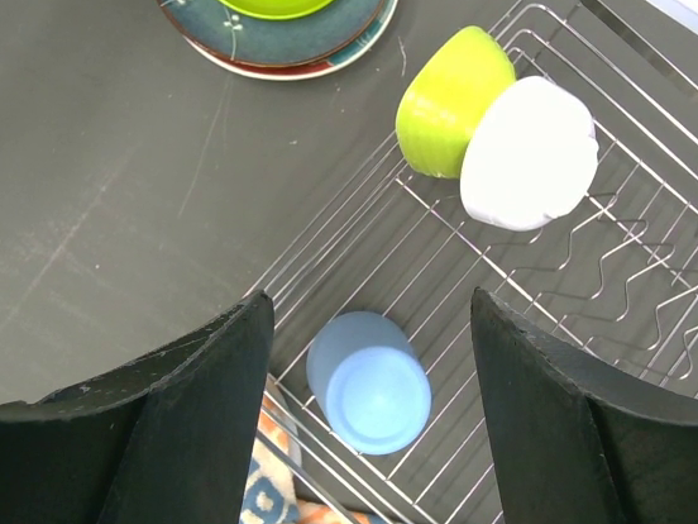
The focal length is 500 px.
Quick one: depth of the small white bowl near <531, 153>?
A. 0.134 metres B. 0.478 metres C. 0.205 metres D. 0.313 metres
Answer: D
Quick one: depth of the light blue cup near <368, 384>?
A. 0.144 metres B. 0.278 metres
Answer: B
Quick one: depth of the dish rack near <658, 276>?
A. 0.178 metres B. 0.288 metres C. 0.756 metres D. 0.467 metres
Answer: D
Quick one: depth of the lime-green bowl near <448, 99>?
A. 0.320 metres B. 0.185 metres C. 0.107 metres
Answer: A
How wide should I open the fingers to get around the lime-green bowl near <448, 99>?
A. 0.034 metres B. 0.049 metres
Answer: B
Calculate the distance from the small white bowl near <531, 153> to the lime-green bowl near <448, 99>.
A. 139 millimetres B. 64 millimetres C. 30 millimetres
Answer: B
